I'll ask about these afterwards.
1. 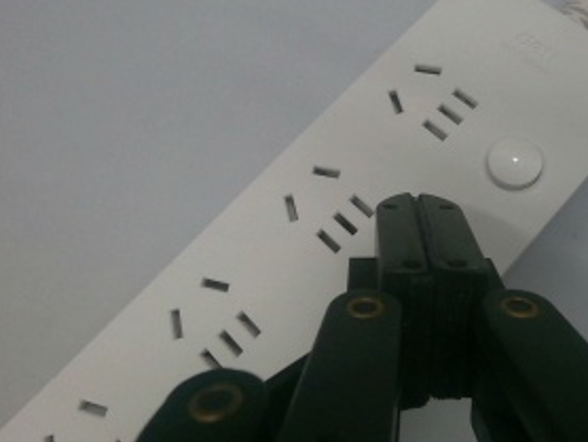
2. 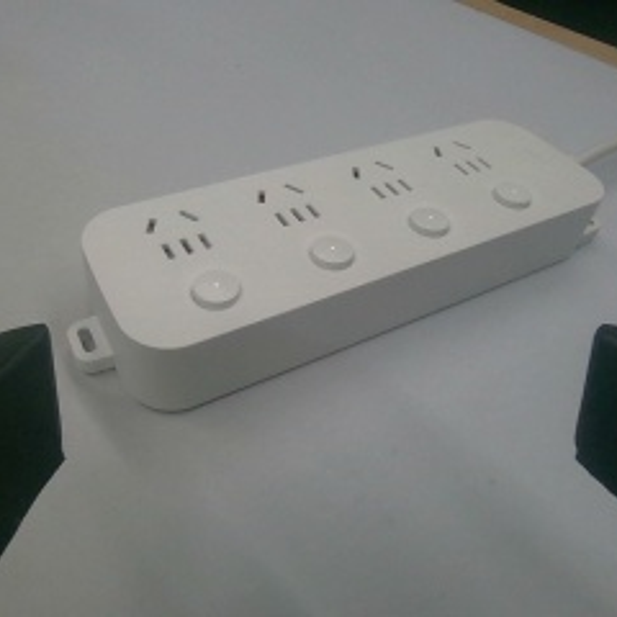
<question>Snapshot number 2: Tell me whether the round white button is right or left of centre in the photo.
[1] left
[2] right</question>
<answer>1</answer>
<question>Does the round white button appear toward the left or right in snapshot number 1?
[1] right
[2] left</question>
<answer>1</answer>
